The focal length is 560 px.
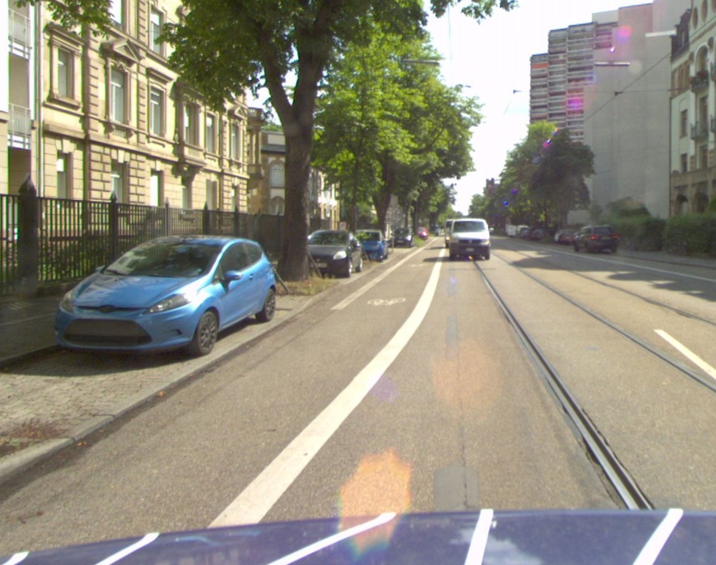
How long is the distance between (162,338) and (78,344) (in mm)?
842

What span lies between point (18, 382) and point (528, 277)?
1345 centimetres

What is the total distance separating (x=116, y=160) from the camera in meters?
25.4

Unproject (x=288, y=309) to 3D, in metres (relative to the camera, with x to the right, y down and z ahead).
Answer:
(-1.20, 0.51, 11.96)

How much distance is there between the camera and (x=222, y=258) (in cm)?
869

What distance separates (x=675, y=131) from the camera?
130 feet

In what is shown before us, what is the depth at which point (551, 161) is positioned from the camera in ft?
180

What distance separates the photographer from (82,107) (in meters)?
23.5

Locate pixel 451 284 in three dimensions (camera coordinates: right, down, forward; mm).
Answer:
(2759, 62, 15529)

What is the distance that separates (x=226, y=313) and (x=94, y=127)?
18759mm

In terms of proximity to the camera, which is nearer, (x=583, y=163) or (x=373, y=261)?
(x=373, y=261)

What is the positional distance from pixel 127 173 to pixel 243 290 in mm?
19564

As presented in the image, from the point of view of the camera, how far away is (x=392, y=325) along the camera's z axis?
9689 millimetres

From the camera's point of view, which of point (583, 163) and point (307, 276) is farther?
point (583, 163)

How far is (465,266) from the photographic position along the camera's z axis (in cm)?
2228

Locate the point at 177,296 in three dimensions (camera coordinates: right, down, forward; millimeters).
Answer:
(-2053, 136, 7583)

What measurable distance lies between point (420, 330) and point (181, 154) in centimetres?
2462

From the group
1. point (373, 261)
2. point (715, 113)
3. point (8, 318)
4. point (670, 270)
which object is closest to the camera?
point (8, 318)

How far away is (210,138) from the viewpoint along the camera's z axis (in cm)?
3509

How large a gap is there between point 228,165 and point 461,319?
29.4m

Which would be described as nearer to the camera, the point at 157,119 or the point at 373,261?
the point at 373,261

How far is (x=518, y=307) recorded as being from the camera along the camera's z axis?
11065 mm

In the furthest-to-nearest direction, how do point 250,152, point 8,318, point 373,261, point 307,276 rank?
1. point 250,152
2. point 373,261
3. point 307,276
4. point 8,318
